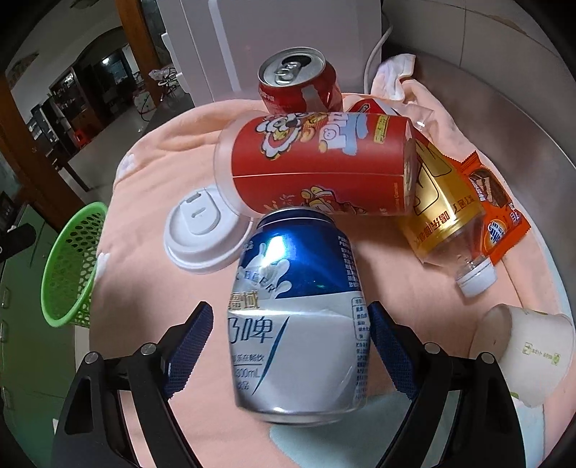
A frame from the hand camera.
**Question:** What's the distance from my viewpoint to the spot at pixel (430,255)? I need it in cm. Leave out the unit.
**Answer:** 12.3

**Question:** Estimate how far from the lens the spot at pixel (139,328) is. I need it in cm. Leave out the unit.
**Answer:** 14.9

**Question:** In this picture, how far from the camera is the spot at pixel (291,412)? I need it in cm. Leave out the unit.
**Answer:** 6.8

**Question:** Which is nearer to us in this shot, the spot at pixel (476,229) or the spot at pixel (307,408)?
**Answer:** spot at pixel (307,408)

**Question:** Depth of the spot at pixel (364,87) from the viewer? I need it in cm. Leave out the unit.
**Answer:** 26.2

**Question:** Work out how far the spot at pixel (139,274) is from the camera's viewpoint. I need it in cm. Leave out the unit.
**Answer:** 17.6

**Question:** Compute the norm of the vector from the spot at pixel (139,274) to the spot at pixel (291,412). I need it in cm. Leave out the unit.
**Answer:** 18.2

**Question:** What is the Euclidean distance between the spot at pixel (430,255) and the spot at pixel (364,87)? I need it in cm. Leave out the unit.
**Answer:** 28.6

